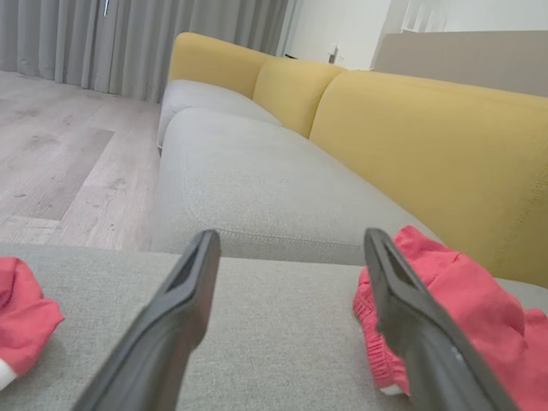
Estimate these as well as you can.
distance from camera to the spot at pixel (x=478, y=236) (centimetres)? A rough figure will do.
73 centimetres
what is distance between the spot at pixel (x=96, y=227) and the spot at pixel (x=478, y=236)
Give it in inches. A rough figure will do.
40 inches
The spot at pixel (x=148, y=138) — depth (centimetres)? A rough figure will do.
216 centimetres
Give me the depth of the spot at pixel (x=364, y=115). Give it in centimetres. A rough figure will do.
125 centimetres
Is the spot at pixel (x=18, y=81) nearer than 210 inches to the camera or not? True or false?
true
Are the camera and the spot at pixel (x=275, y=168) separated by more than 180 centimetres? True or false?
false
